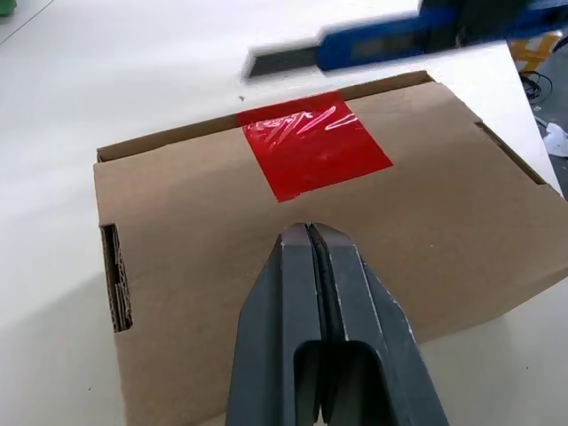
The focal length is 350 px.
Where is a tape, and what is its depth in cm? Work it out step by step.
Position in the image: (315, 145)
Opposite edges: (256, 159), (363, 124)
Size in the image = sqrt((363 - 256)^2 + (159 - 124)^2) = 113 px
Physical size: about 4.7 cm
Distance = focal length * physical size / size in the image = 350 * 4.7 / 113 = 14.6 cm
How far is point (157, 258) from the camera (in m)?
0.108
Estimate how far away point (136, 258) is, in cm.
10.9
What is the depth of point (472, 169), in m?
0.129
